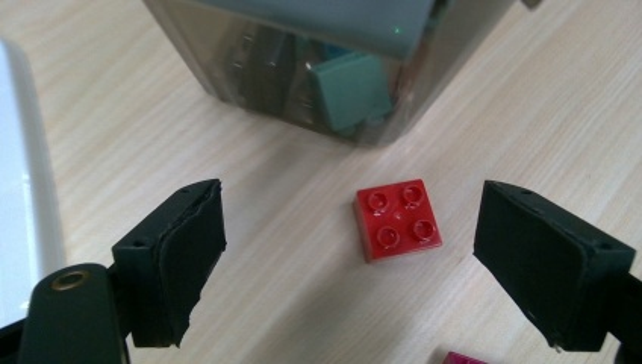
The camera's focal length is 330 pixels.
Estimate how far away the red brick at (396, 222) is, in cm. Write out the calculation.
True span ≈ 3.1 cm
Edges: (388, 185), (404, 253)
Span in the image = √((404 − 388)² + (253 − 185)²) = 70 px
Distance = focal length × true span / span in the image = 330 × 3.1 / 70 = 14.6 cm
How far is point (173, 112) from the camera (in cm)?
18.5
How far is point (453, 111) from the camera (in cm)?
18.9
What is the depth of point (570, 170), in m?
0.18
